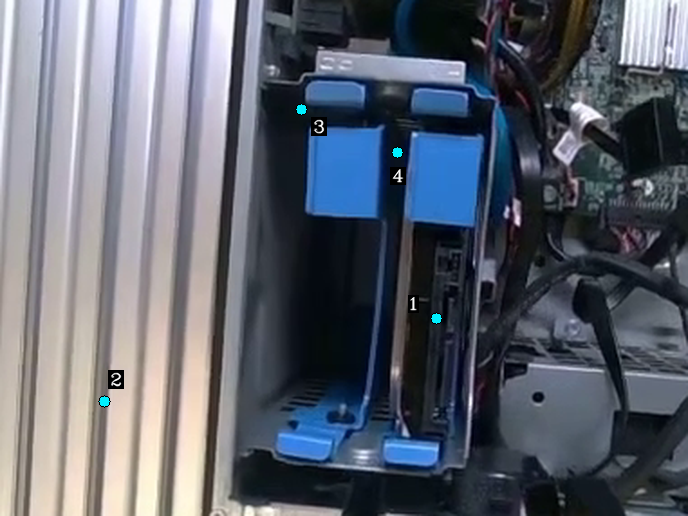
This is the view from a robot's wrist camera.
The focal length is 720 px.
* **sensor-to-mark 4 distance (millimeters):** 220
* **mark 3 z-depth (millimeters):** 224
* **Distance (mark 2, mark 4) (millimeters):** 244
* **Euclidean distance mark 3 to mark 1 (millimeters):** 77
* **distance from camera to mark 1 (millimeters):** 214
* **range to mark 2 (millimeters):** 387
